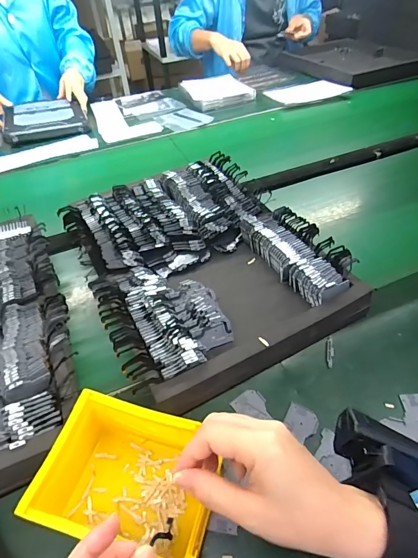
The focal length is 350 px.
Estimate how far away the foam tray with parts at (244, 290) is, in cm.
50.1
